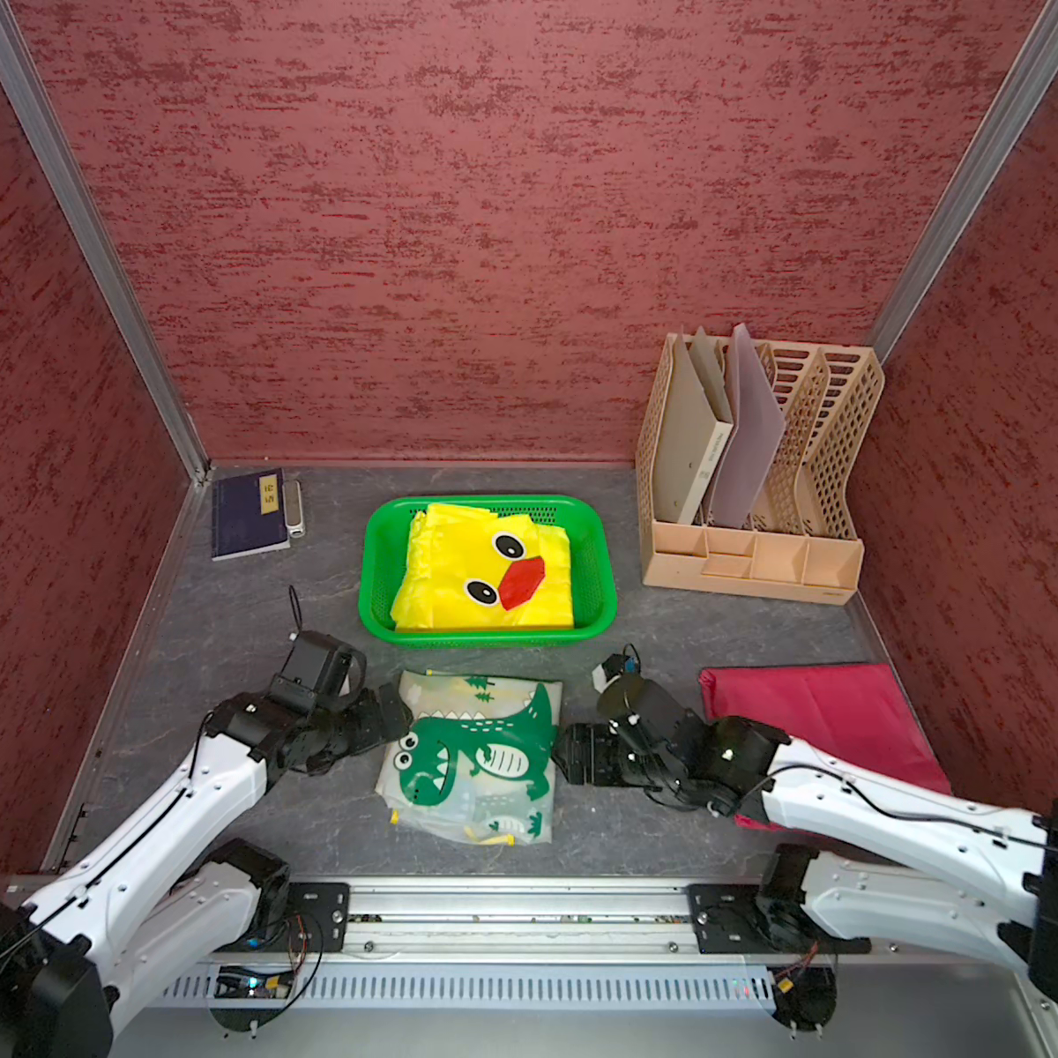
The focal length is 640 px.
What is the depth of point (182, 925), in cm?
54.7
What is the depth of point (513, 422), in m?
1.188
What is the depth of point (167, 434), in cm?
116.7
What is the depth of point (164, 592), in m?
1.094
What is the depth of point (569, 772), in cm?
71.8
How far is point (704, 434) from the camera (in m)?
0.886
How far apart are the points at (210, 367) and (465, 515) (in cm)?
51.3
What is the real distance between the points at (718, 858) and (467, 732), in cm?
35.0
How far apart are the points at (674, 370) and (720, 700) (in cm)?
50.4
